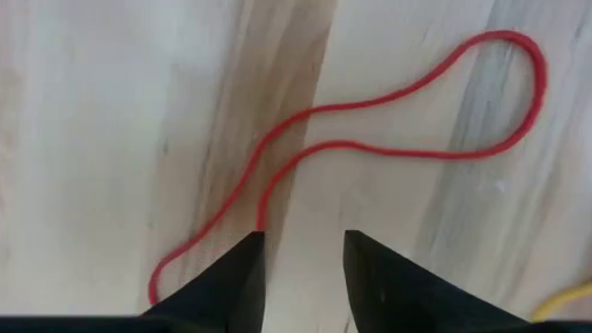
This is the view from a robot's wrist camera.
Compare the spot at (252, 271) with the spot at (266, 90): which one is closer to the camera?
The spot at (252, 271)
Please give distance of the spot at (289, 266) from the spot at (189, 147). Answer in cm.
5.0 cm
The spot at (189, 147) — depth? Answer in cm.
11.4 cm
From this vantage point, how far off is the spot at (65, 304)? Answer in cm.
12.2 cm
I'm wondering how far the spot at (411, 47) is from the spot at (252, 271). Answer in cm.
7.8 cm
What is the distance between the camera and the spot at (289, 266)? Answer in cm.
12.2 cm
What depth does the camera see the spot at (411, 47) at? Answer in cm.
11.1 cm
